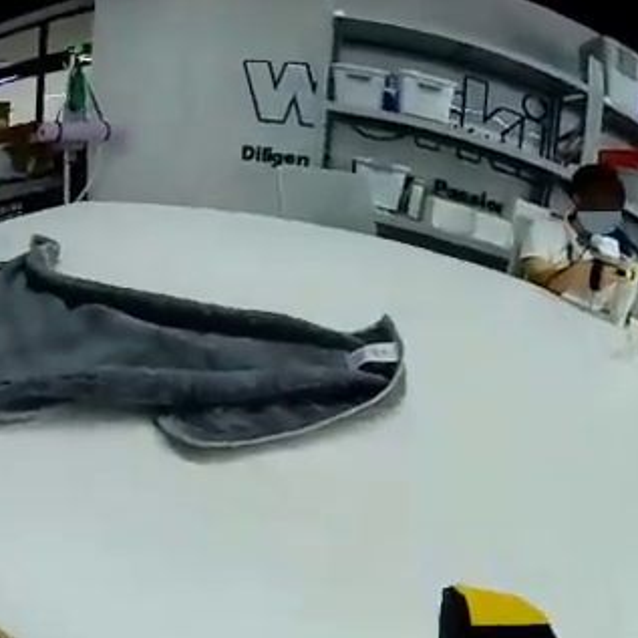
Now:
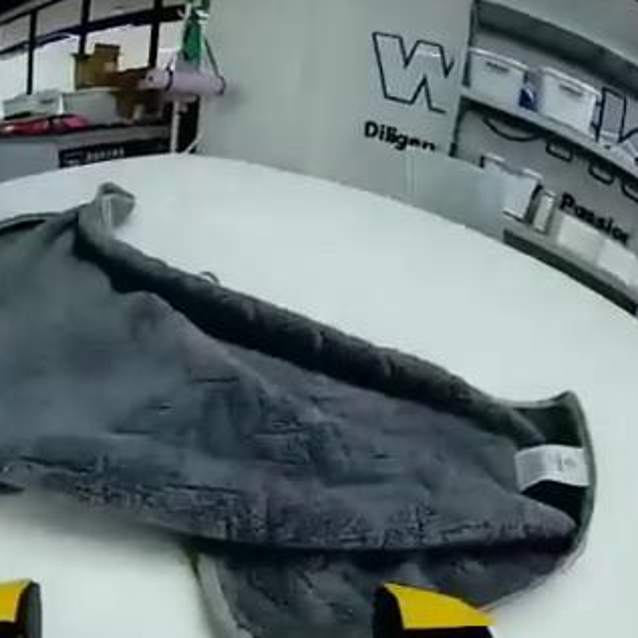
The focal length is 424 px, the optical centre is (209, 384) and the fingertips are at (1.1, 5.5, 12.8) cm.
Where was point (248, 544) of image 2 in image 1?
[183, 404]
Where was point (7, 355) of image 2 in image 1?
[15, 347]
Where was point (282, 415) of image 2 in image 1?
[191, 346]
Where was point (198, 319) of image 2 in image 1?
[130, 311]
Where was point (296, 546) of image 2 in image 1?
[207, 401]
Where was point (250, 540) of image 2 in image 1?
[184, 400]
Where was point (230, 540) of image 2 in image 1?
[173, 403]
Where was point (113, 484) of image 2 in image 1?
[107, 383]
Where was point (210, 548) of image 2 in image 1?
[163, 412]
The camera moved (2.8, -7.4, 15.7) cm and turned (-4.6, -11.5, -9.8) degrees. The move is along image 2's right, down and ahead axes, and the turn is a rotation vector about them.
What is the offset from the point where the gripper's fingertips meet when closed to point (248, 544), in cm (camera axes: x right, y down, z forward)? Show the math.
Match in image 1: (183, 404)
Lens distortion: small
With the camera's turn undone = (183, 404) rotated by (4.6, 11.5, 9.8) degrees = (268, 373)
Disparity in y = 373 - 544 = -171 px
Pixels from centre = 373 - 384 = -11 px
Depth = (focal length * move down - pixels from centre * move ahead) / disparity = (424 * (-7.4) - (-11) * 15.7) / (-171) = (-3137.6 - (-172.7)) / (-171) = -2964.9 / (-171) = 17.3 cm
Right of the camera: about 1.7 cm
Down from the camera: about 6.9 cm
From the fingertips = (right, down, depth) - fingertips = (1.7, 6.9, 17.3) - (1.1, 5.5, 12.8) = (0.6, 1.4, 4.5) cm
Between the fingers? no
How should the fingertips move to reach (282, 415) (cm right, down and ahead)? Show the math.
Match in image 1: (191, 346)
Lens distortion: small
With the camera's turn undone = (191, 346) rotated by (4.6, 11.5, 9.8) degrees = (286, 315)
Disparity in y = 315 - 415 = -100 px
Pixels from centre = 315 - 384 = -69 px
Depth = (focal length * move down - pixels from centre * move ahead) / disparity = (424 * (-7.4) - (-69) * 15.7) / (-100) = (-3137.6 - (-1083.3)) / (-100) = -2054.3 / (-100) = 20.5 cm
Right of the camera = (x - centre x) * depth / focal length = (282 - 209) * 20.5 / 424 = 3.5 cm
Down from the camera = (y - centre y) * depth / focal length = (415 - 384) * 20.5 / 424 = 1.5 cm
From the fingertips = (right, down, depth) - fingertips = (3.5, 1.5, 20.5) - (1.1, 5.5, 12.8) = (2.4, -4.0, 7.7) cm
Between the fingers? no
